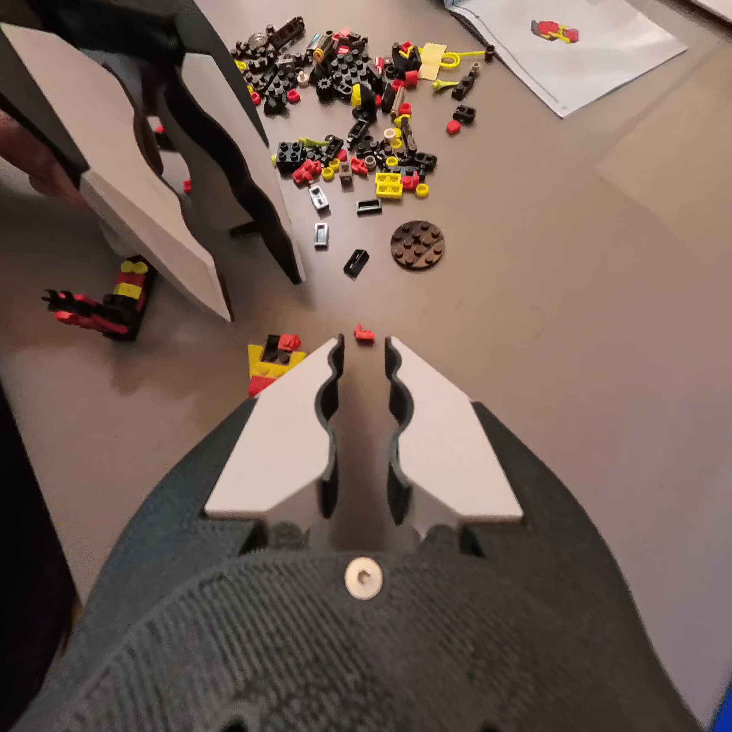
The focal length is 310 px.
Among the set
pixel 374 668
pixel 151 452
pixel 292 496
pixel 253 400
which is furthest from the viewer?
pixel 151 452

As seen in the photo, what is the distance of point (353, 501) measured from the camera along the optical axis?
0.152m

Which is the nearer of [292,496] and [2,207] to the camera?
[292,496]

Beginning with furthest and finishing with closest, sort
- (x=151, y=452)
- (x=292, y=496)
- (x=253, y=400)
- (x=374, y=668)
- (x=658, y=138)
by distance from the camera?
(x=658, y=138) > (x=151, y=452) > (x=253, y=400) > (x=292, y=496) > (x=374, y=668)

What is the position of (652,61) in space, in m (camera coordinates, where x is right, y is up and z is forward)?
(0.191, 0.204, 0.205)

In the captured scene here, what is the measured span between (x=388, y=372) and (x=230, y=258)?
133 mm

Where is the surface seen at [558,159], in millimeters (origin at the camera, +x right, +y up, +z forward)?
(121, 130, 193)

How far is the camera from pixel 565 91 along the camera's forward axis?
8.06 inches

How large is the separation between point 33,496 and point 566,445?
28.2cm

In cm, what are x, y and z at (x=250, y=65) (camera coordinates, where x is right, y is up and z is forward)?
(-8.6, 22.3, 22.7)

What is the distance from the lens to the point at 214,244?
0.196 meters

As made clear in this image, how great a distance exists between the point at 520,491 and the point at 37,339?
0.268 meters

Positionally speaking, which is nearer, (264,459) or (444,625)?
(444,625)

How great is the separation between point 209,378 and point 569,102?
288 millimetres

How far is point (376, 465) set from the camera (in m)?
0.156

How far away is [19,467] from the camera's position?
0.166 m

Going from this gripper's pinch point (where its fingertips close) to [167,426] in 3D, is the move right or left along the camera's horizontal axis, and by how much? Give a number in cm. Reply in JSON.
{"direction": "left", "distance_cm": 10.9}

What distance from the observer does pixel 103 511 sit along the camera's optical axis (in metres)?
0.160

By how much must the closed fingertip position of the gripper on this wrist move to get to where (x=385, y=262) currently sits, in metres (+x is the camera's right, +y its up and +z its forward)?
(0.012, 0.047, 0.032)

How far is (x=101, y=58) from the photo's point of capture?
0.123 meters

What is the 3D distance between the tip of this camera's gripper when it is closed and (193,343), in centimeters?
10.5

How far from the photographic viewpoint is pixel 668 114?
0.638 ft

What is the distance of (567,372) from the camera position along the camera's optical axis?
0.160 m

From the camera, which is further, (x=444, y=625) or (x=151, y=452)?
(x=151, y=452)

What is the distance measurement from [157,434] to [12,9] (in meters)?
0.163

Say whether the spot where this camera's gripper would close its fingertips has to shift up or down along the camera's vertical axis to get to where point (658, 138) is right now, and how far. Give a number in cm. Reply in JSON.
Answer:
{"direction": "up", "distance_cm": 12.6}

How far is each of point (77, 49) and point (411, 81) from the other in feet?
0.629
